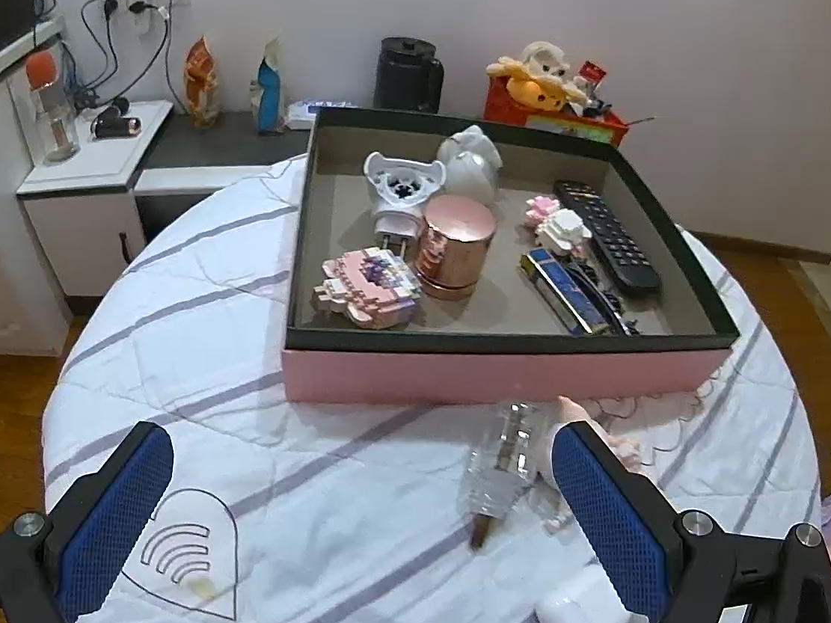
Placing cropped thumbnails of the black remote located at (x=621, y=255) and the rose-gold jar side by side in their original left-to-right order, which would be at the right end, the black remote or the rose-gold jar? The black remote
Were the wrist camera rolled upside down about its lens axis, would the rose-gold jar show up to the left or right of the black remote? Right
